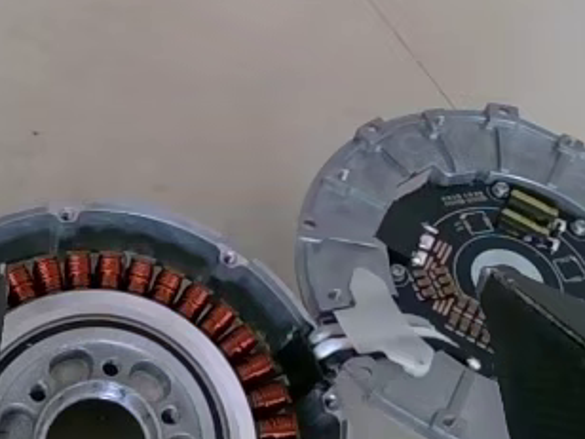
From the viewpoint, the spot at 375,18 is farther than the spot at 194,187 by approximately 2.0 inches.
From the spot at 192,265 to the spot at 561,190 it is 2.8 inches.
Seen from the camera, the spot at 561,190 lies at a depth of 6.1 inches.
Weighing the spot at 192,265 against the spot at 33,16 for camera distance, the nearer is the spot at 192,265.
Seen from the camera, the spot at 73,183 lies at a depth of 6.6 inches.
The image puts the spot at 580,244 at a depth of 6.0 inches.
